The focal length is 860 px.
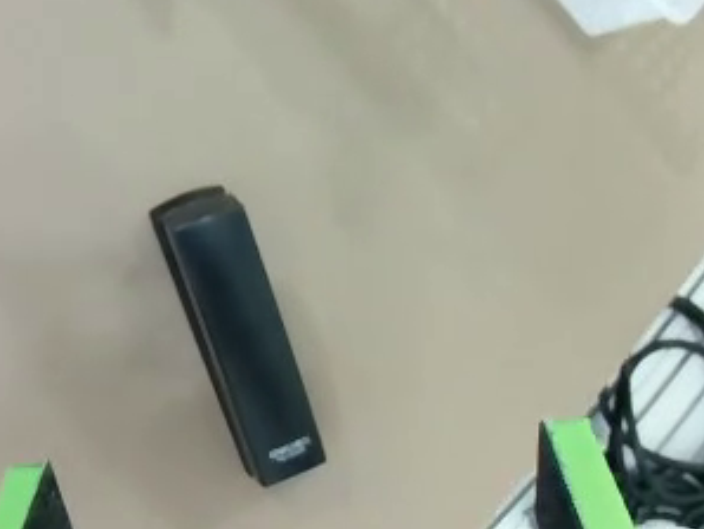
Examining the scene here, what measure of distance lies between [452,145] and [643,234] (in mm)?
110

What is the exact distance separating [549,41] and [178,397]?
23.7 centimetres

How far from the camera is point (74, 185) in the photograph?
33.5 cm

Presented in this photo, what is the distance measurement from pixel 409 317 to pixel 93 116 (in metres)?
0.160

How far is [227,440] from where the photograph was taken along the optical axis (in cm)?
35.2

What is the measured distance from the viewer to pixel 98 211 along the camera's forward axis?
1.109ft

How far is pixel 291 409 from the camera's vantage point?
319 millimetres

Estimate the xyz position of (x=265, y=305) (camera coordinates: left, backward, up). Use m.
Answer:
(0.031, -0.315, -0.015)

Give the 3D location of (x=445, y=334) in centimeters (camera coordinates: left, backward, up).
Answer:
(-4.2, -37.9, -3.1)

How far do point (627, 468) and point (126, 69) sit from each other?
395mm

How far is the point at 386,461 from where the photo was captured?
37.1 centimetres

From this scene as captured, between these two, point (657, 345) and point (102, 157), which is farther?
point (657, 345)

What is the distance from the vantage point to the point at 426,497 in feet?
1.235

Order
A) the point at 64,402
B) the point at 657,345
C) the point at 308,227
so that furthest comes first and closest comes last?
the point at 657,345 > the point at 308,227 > the point at 64,402

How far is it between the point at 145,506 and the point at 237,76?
18.6 cm

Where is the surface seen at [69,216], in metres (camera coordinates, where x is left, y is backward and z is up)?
(0.114, -0.335, 0.019)

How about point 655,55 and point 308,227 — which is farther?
point 655,55

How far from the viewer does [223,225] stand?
308 millimetres

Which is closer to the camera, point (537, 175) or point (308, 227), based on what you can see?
point (308, 227)

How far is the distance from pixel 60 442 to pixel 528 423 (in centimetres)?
20.9

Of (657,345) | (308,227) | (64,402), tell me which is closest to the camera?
(64,402)

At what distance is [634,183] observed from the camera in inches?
16.04

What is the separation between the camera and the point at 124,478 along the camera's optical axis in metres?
0.340
